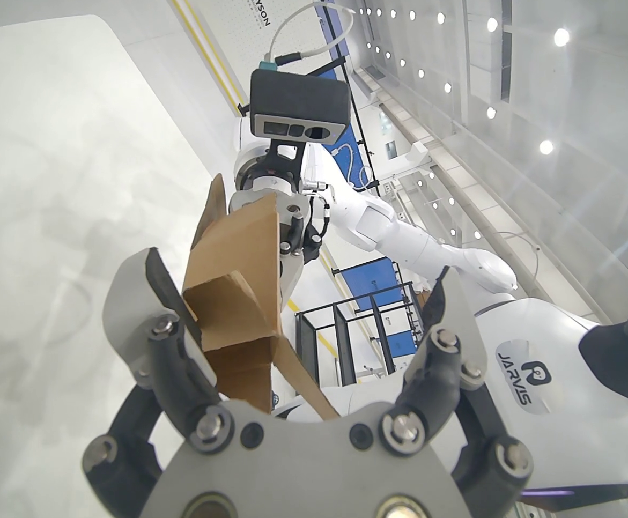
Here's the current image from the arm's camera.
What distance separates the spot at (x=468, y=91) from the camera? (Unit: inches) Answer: 165.1 inches
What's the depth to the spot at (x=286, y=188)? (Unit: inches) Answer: 9.6 inches
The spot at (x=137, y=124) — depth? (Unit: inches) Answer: 16.2 inches
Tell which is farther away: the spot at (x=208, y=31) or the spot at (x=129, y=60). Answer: The spot at (x=208, y=31)
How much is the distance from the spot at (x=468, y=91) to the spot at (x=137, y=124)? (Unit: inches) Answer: 214.8 inches
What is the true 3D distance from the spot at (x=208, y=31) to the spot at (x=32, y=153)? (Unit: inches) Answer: 109.9 inches
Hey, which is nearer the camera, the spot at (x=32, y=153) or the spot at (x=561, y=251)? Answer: The spot at (x=32, y=153)
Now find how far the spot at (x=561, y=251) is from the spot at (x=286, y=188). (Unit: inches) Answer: 194.4 inches
